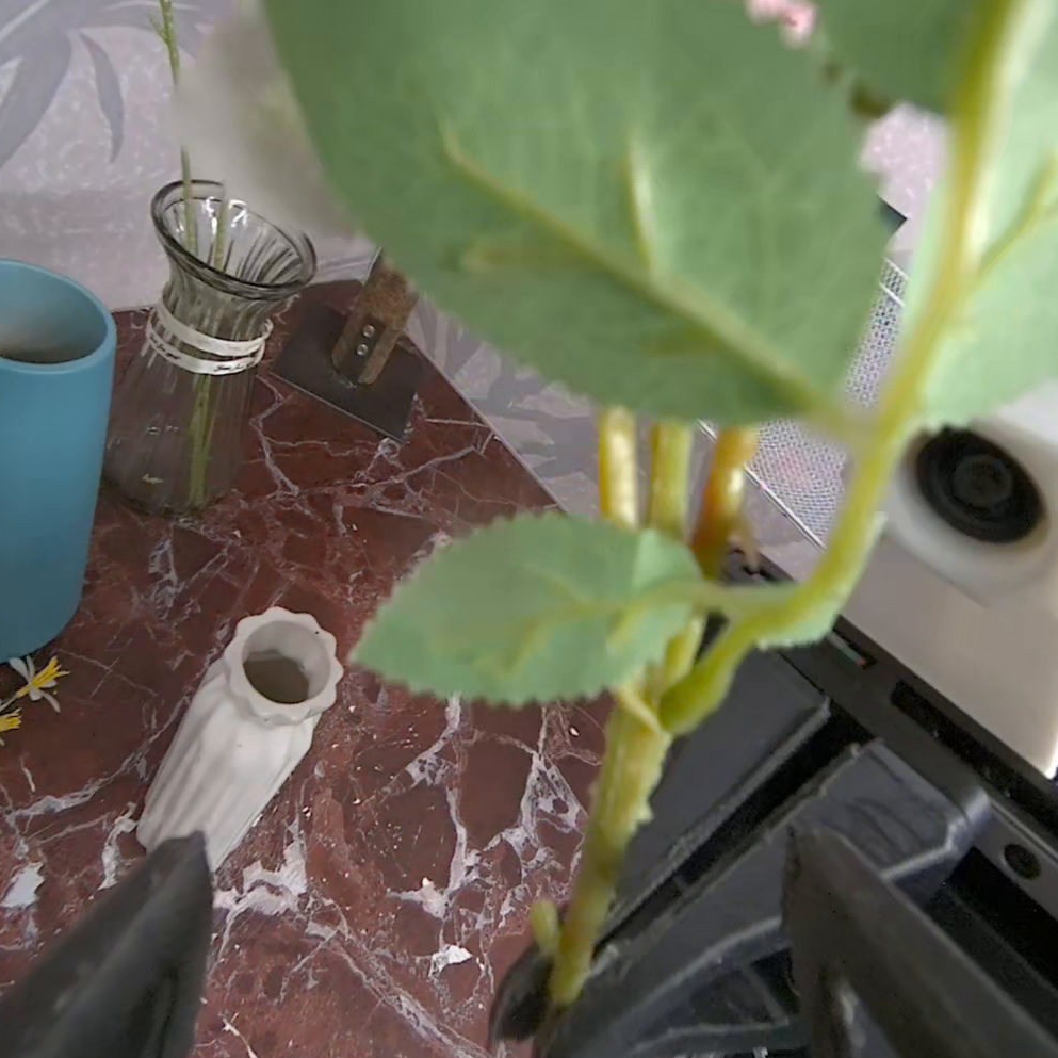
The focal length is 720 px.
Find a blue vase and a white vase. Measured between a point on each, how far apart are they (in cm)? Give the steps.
Blue vase: pixel (2, 418), depth: about 31.0 cm
White vase: pixel (230, 728), depth: about 31.5 cm
Offset in the image plane: about 16.0 cm
Depth offset = 31.5 - 31.0 = 0.5 cm
Total distance = sqrt(offset in the image plane^2 + depth offset^2) = sqrt(16.0^2 + 0.5^2) = 16.0 cm
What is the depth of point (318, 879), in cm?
44.0
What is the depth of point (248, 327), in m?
0.458
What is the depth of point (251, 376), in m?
0.496
